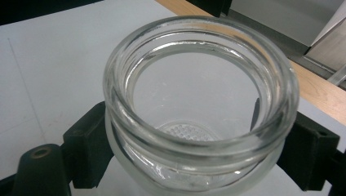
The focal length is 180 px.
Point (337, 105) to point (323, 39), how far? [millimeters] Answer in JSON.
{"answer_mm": 1609}
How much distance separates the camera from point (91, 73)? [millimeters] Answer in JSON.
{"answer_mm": 260}
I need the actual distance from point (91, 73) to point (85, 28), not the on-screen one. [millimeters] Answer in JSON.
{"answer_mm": 126}
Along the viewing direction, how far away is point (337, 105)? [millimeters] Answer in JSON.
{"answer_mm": 261}
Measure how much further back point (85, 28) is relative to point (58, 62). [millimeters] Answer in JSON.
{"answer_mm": 59}
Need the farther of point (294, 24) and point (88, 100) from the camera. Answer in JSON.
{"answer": "point (294, 24)"}
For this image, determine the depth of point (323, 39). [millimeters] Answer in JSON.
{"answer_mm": 1436}
